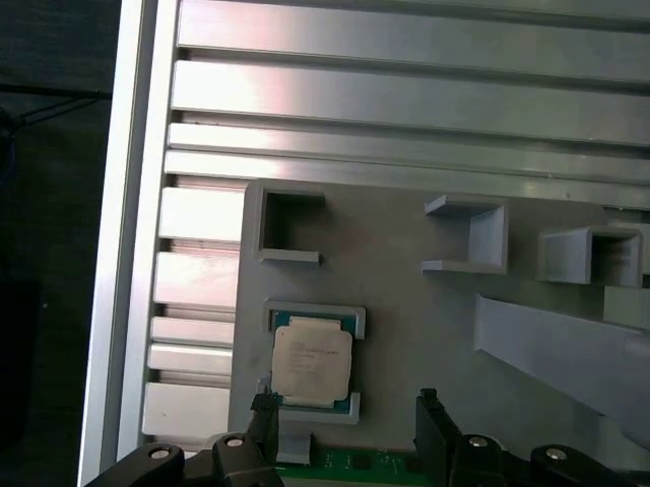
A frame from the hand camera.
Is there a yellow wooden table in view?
Nope.
